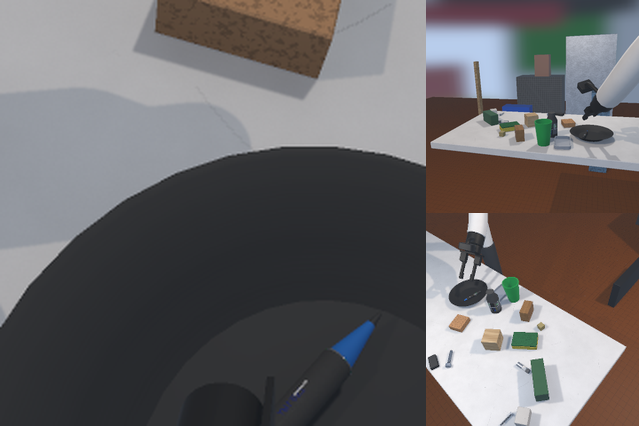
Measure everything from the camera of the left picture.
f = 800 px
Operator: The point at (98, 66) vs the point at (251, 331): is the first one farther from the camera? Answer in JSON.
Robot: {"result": true}
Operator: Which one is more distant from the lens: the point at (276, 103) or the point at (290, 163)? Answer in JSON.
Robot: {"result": "point at (276, 103)"}
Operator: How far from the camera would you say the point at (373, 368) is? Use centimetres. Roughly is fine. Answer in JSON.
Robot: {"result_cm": 22}
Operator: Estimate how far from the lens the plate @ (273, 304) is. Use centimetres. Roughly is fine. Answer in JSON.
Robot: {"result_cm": 22}
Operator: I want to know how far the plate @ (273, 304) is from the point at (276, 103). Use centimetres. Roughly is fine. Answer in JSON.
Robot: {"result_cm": 7}
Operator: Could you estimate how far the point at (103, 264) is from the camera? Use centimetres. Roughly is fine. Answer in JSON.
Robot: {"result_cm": 20}
